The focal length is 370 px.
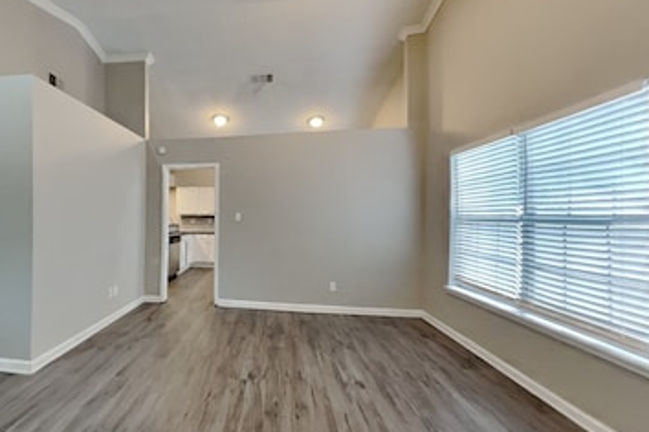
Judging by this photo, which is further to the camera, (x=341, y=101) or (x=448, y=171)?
(x=341, y=101)

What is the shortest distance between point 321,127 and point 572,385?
5.37 meters

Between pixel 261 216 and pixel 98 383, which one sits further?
pixel 261 216

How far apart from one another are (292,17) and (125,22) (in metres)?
2.07

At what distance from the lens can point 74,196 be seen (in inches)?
120

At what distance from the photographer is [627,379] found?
2478 millimetres

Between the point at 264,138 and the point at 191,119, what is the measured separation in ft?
7.21

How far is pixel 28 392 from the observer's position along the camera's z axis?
214 cm

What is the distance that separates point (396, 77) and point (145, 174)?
4.22 m

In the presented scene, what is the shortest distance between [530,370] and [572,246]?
994 mm

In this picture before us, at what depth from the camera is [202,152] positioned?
4.96 metres

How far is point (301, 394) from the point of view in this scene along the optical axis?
107 inches

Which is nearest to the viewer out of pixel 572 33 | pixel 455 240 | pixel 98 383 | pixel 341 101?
pixel 98 383

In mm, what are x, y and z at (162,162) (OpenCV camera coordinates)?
(-2452, -792, 4916)

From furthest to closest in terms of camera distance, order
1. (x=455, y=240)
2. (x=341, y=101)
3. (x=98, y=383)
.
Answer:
(x=341, y=101), (x=455, y=240), (x=98, y=383)

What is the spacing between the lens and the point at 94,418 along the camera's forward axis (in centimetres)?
199

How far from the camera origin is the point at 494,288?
383cm

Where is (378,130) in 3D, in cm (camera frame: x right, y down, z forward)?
(53, -110, 514)

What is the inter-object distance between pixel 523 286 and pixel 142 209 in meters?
4.38

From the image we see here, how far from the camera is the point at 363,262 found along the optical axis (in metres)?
5.14

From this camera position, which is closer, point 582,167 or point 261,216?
point 582,167

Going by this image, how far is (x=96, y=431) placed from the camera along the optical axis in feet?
6.15

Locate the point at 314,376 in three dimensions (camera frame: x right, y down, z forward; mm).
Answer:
(-168, 1310, 3060)
